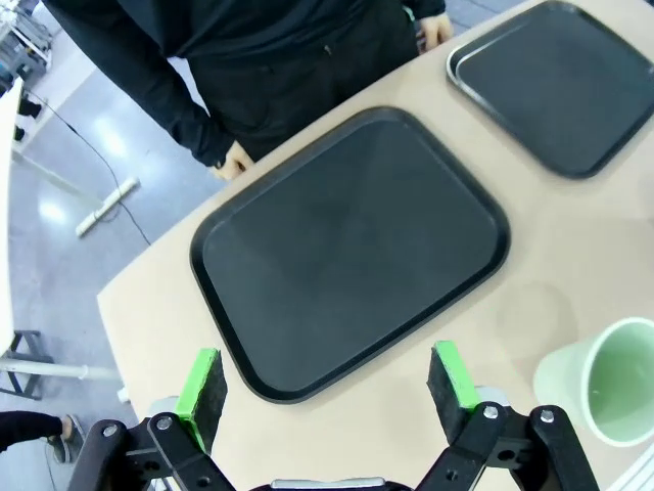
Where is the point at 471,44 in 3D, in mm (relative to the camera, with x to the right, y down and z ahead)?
(218, -311, 464)

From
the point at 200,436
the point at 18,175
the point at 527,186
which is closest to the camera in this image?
the point at 200,436

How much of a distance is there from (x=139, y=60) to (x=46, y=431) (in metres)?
1.82

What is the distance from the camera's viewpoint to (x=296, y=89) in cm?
48.7

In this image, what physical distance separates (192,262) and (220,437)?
223mm

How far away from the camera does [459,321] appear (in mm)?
370

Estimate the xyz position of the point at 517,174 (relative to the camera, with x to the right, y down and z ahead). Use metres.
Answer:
(0.232, -0.094, 0.401)

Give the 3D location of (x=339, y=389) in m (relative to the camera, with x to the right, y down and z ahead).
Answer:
(0.015, 0.147, 0.379)

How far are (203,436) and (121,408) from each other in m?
1.77

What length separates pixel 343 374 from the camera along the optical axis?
0.37 meters

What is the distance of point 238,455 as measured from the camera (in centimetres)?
38.0

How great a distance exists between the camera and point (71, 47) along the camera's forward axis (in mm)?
2663

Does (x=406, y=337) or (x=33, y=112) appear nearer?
(x=406, y=337)

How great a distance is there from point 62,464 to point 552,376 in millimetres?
2322

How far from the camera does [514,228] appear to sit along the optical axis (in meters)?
0.38

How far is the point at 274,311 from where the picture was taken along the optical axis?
1.386ft

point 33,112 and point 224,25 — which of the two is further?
point 33,112

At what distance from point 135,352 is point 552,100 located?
679mm

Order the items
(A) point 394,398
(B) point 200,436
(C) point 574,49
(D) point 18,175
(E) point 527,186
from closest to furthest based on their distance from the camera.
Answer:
(B) point 200,436, (A) point 394,398, (E) point 527,186, (C) point 574,49, (D) point 18,175

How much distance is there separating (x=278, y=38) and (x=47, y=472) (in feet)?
8.18

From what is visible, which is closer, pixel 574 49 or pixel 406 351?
pixel 406 351

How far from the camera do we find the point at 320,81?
489 millimetres

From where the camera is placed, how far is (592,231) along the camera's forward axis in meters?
0.35
